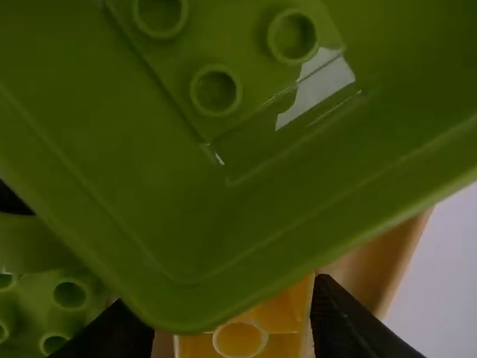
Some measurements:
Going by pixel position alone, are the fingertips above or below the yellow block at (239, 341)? above
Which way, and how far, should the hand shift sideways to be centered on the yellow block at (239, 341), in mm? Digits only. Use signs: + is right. 2
